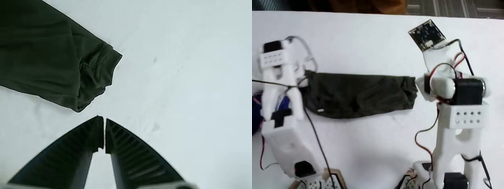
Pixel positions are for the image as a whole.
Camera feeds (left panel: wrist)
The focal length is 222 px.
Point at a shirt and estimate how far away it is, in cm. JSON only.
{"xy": [16, 47], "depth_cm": 28.1}
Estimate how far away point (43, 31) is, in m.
0.290
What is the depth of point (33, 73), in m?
0.285
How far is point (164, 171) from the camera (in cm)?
8.9
